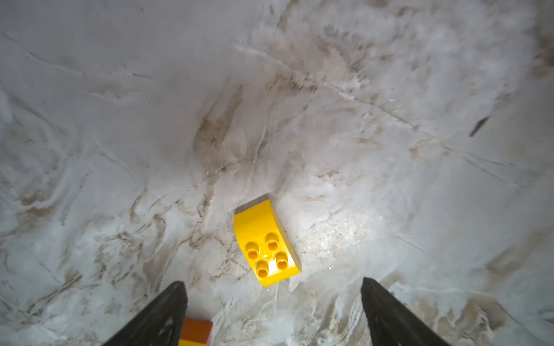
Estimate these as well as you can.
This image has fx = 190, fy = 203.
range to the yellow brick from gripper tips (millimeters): 48
